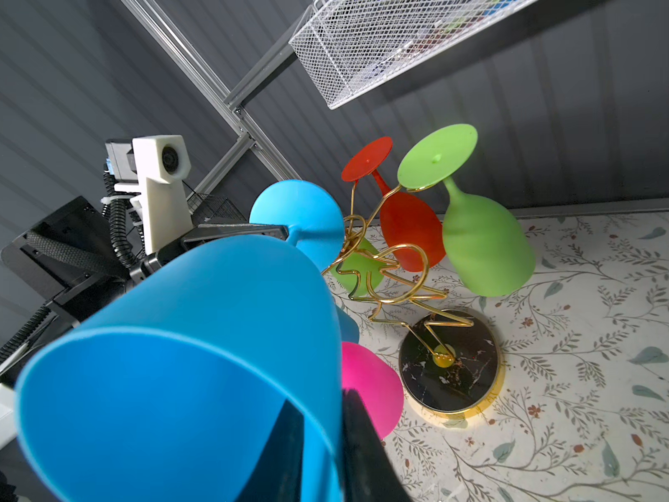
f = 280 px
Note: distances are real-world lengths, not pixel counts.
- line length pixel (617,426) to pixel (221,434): 41.5 centimeters
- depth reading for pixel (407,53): 34.0 centimeters
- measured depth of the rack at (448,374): 43.0 centimeters
